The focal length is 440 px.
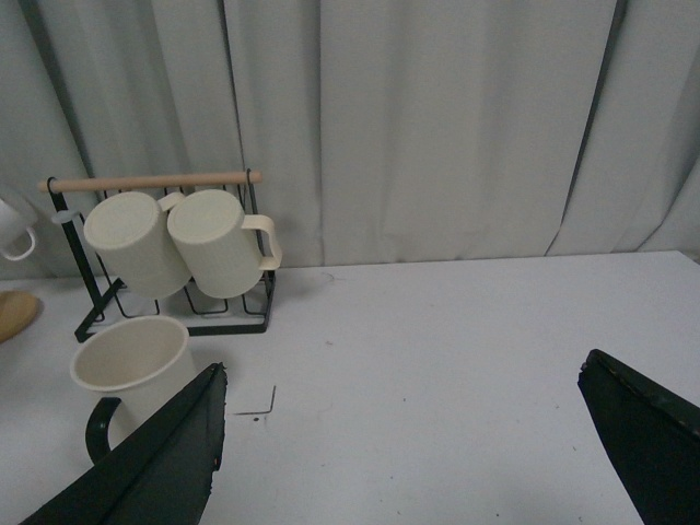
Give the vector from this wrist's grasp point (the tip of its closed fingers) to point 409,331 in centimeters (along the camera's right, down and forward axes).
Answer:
(6.4, 5.5, 42.7)

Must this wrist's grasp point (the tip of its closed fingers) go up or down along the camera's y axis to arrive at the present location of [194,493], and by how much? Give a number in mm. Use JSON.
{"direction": "down", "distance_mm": 21}

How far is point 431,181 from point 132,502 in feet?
1.809

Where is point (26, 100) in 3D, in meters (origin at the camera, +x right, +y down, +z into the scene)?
(-0.368, -0.191, 0.490)

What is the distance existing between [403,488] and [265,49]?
45.1cm

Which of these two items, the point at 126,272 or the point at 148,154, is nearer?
the point at 126,272

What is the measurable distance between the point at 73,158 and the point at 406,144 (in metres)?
0.416

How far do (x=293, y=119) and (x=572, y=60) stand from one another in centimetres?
32.4

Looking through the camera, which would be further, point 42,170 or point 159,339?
point 42,170

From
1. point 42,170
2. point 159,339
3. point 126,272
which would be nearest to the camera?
point 159,339

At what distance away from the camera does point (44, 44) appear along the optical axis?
48.4 centimetres

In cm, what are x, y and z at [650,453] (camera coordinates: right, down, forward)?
(5.5, 3.4, 7.9)

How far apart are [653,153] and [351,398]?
1.614ft

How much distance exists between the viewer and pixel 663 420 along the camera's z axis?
7.5 cm

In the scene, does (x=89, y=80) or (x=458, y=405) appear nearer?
(x=458, y=405)

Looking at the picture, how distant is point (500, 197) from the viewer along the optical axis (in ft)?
1.953

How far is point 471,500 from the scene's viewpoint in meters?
0.342

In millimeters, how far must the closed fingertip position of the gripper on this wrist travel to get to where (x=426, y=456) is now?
316

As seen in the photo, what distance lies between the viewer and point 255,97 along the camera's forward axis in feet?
1.621

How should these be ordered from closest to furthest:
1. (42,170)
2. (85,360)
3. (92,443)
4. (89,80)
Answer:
(92,443) → (85,360) → (89,80) → (42,170)

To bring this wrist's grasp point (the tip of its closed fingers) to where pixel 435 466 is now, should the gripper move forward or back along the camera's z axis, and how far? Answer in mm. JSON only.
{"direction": "forward", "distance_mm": 268}

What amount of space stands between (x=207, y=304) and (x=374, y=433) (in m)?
0.286

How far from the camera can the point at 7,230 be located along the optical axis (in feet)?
1.631

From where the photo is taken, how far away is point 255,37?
458mm

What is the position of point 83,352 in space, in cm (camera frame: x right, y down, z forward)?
(-22.7, 7.2, 36.8)

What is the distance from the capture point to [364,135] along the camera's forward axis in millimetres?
525

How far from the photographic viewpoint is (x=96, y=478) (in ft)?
0.216
